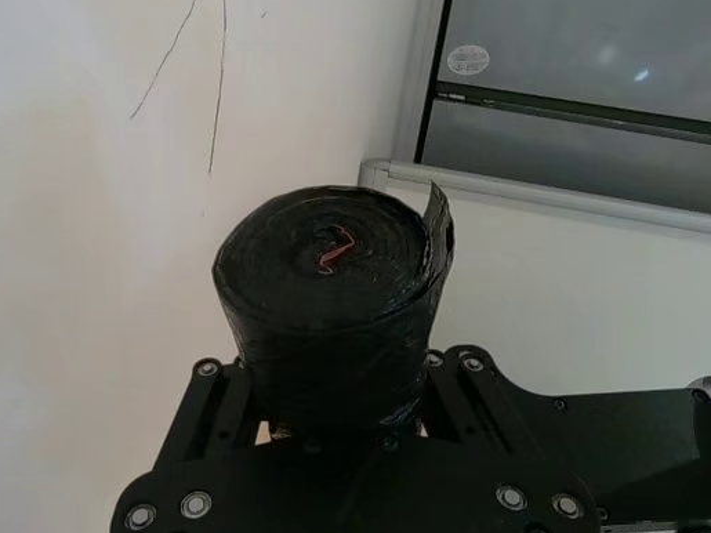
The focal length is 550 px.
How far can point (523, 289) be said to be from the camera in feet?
2.734

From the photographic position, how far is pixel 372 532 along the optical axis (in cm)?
10.9

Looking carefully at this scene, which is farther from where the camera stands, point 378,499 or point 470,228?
point 470,228

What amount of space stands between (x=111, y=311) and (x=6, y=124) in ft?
0.344

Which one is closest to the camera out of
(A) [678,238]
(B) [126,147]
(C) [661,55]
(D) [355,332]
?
(D) [355,332]

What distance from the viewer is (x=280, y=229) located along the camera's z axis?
0.129 metres

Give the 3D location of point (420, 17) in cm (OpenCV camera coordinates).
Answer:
(13.2, -51.2, 110.8)

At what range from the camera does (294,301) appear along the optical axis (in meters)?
0.115

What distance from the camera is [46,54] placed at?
0.160 m

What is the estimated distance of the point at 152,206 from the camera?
9.84 inches

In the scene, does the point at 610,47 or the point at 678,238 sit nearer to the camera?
the point at 678,238

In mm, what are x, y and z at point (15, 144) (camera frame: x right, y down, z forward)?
(-103, -37, 158)

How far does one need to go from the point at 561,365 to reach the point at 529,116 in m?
0.660

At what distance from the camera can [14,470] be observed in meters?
0.198

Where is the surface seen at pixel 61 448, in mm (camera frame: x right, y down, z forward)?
(-125, 77, 226)

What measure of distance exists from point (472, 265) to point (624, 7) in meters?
0.723

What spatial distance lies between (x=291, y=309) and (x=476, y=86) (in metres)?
1.255

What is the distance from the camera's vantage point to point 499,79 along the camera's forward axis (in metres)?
1.247

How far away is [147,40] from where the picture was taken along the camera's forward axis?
21.0cm

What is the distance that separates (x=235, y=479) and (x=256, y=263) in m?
0.049

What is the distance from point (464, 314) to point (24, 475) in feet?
2.341

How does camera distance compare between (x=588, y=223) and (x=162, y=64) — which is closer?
(x=162, y=64)

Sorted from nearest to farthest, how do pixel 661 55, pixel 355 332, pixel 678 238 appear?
1. pixel 355 332
2. pixel 678 238
3. pixel 661 55
